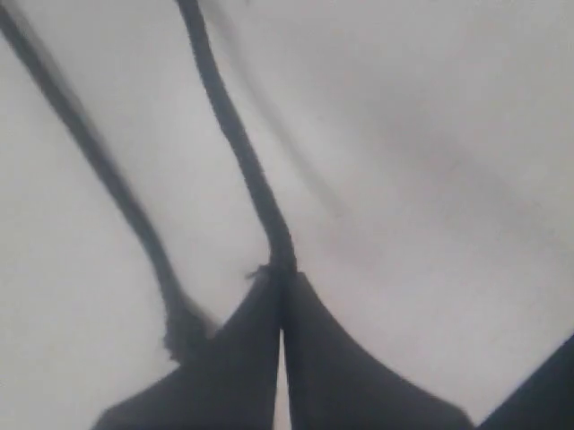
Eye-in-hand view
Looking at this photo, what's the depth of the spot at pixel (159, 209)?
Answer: approx. 13.3 cm
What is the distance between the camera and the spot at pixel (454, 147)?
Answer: approx. 12.7 cm
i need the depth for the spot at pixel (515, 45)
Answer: approx. 12.4 cm
